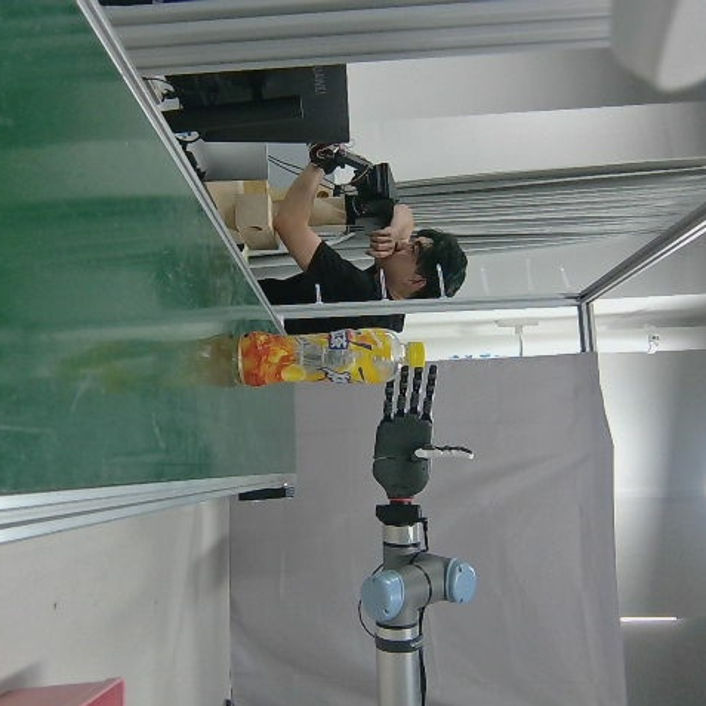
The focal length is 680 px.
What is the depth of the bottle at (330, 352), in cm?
88.3
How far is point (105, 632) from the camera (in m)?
0.880
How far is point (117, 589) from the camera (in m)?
0.924
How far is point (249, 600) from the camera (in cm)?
164.9
